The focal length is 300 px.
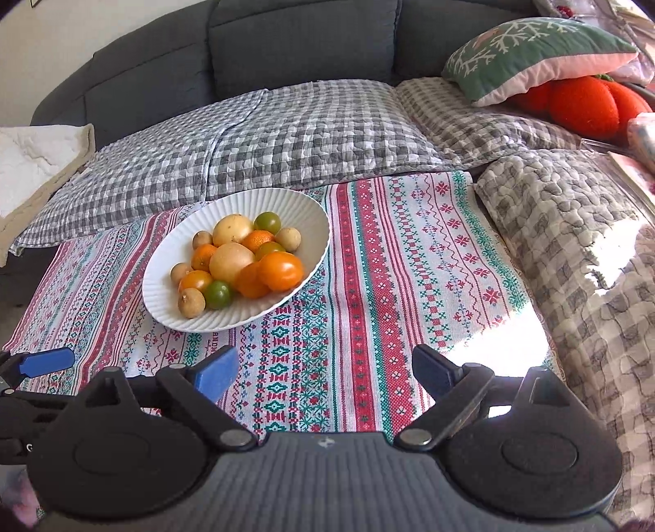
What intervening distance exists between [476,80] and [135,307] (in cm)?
59.8

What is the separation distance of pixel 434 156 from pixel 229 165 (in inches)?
12.12

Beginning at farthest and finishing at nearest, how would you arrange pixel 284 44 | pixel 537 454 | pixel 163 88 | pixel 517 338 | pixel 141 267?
1. pixel 163 88
2. pixel 284 44
3. pixel 141 267
4. pixel 517 338
5. pixel 537 454

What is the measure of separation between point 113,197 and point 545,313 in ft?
2.24

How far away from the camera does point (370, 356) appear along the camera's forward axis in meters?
0.24

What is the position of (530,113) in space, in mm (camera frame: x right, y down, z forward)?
(356, -285, 382)

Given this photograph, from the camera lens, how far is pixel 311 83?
0.69 metres

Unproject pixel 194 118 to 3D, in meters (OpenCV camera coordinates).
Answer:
(-0.353, -0.432, 0.690)

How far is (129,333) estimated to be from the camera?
0.945 ft

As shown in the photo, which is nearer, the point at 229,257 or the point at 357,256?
the point at 229,257

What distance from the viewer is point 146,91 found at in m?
0.76

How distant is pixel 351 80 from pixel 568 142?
0.57 metres

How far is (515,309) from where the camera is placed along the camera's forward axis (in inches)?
9.11

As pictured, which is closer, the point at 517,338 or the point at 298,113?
the point at 517,338

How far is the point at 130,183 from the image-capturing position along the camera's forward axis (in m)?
0.46

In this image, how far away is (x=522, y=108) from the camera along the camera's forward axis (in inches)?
15.01

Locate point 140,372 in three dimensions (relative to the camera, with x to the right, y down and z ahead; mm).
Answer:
(-186, 95, 255)

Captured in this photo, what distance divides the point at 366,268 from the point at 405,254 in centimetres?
4.4

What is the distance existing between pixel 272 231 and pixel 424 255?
162 mm

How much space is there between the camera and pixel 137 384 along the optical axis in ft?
0.26

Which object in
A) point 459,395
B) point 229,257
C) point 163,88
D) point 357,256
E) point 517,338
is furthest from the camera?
point 163,88

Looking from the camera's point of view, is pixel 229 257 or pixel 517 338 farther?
pixel 229 257

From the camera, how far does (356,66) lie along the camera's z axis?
69.0 cm
